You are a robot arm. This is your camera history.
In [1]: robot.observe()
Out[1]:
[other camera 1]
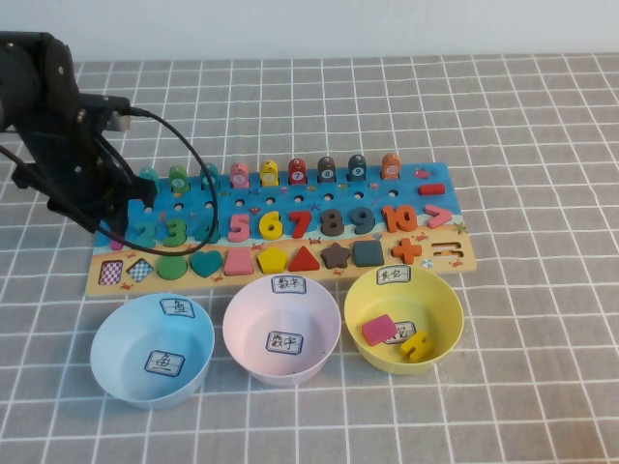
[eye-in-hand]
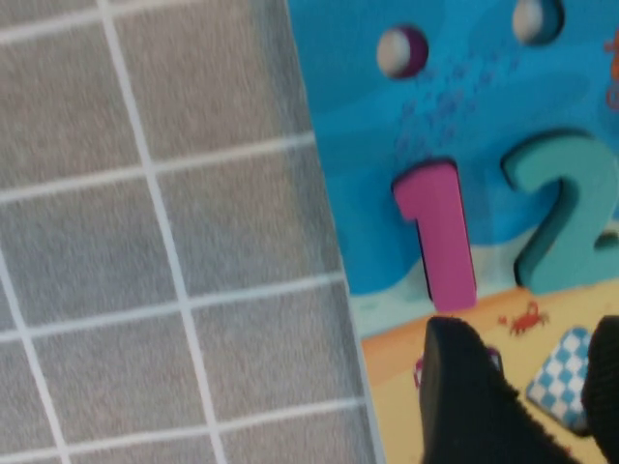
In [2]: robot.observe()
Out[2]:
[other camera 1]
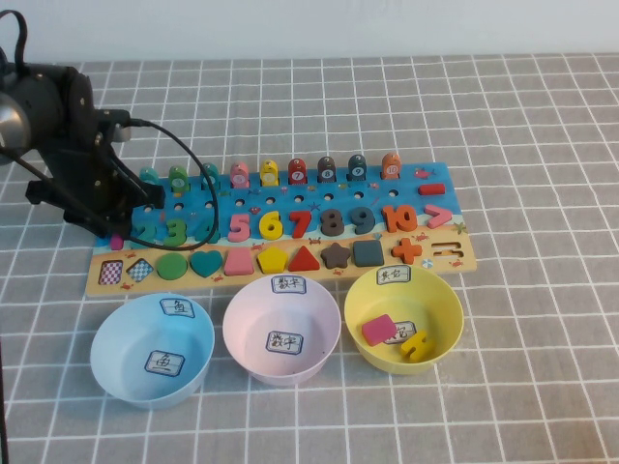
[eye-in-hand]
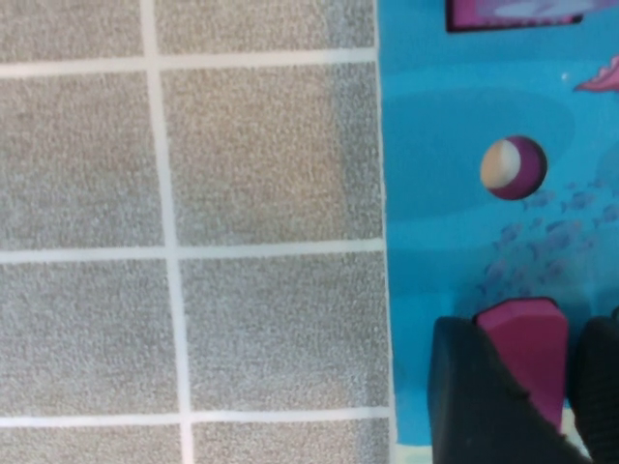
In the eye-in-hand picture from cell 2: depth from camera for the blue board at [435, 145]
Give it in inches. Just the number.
4.5
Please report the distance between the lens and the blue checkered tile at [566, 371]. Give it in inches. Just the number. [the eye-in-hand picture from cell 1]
6.8
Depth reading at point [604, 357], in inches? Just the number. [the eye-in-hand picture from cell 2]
4.3
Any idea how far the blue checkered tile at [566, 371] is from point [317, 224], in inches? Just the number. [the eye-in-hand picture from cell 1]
3.3
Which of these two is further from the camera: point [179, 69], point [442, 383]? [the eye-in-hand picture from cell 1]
point [179, 69]
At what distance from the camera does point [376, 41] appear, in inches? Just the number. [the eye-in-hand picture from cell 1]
5.6
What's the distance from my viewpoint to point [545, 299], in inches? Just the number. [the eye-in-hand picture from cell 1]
6.6
